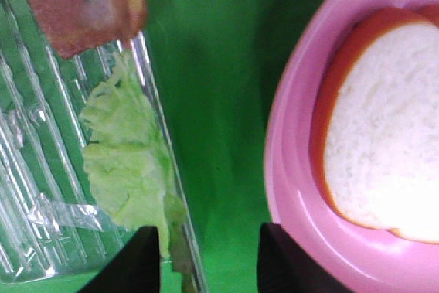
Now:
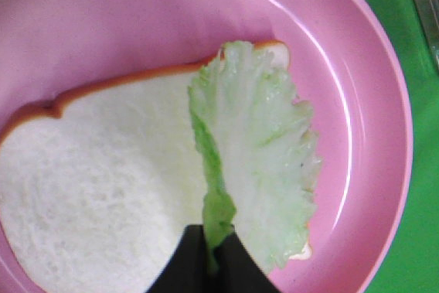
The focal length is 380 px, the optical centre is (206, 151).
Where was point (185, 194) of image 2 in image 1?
out of view
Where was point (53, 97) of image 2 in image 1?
[420, 8]
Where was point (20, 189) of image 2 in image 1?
[365, 90]
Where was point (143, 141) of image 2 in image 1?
out of view
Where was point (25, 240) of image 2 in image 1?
[340, 139]
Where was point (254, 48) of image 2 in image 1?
out of view
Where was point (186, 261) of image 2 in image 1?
on the gripper
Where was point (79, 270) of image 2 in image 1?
[369, 184]
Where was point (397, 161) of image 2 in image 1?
out of view
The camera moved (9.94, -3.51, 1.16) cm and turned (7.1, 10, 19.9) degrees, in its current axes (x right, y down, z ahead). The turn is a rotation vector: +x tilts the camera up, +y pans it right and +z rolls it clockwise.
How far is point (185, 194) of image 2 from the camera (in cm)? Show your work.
Same point in image 1: out of view, so can't triangulate
Estimated depth ≈ 16.4 cm
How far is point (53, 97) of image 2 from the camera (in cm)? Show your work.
Same point in image 1: (420, 8)
Lens distortion: small
Without the rotation = (420, 8) rotated by (-7.1, -10, -19.9) degrees = (288, 20)
Parallax in x = 288 − 53 = 235 px
Pixels from centre = 288 − 206 = 82 px
Depth = (focal length × move right − pixels from centre × move ahead) / parallax = (380 × 9.94 − 82 × 1.16) / 235 = (3777.2 − 95.12) / 235 = 3682.08 / 235 = 15.7 cm
